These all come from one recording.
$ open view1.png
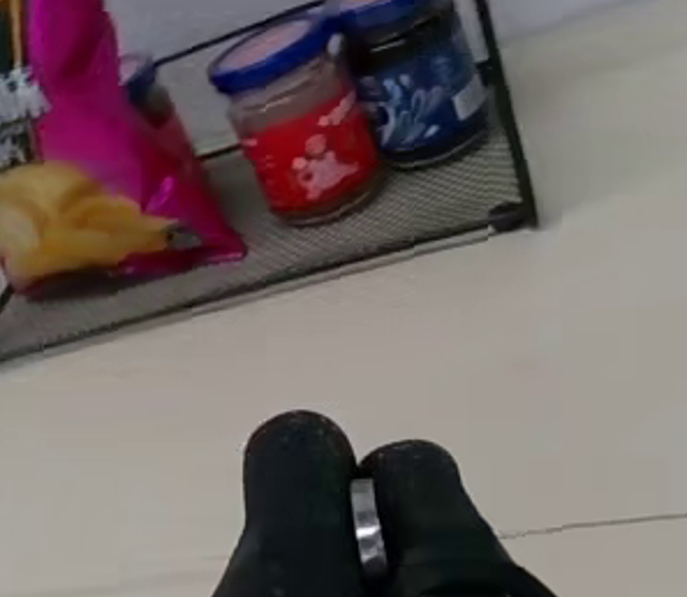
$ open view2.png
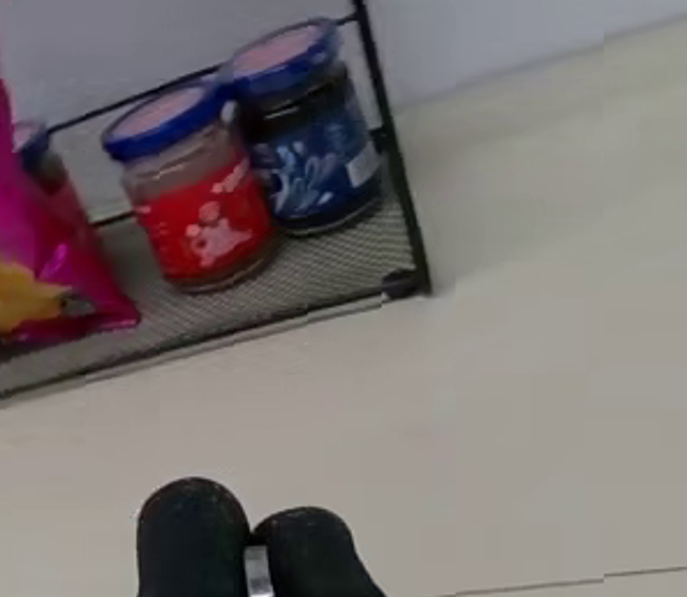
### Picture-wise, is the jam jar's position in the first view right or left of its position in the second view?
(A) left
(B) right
(B) right

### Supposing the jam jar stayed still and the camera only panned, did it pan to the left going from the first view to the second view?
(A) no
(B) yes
(A) no

